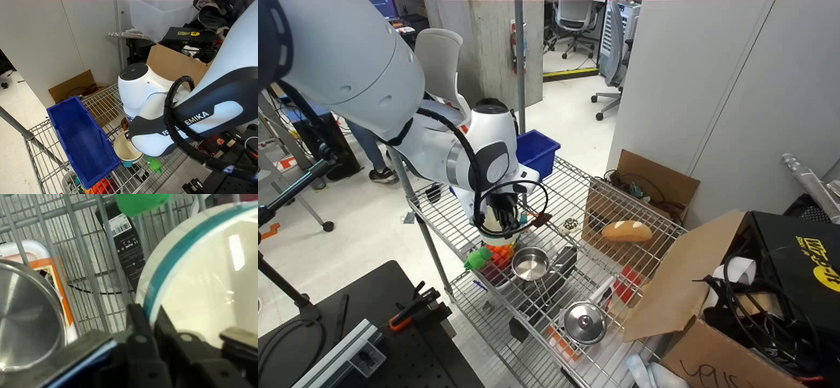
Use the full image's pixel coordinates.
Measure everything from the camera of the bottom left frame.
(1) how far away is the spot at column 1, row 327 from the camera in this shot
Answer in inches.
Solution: about 9.0 in
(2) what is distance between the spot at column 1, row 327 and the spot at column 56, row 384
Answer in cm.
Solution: about 15.2 cm
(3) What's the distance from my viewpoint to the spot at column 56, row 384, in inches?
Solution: about 3.7 in
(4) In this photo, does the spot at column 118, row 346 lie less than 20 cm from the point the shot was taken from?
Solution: yes
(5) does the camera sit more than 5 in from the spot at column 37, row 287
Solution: yes
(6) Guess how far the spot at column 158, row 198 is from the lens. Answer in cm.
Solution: about 19.8 cm
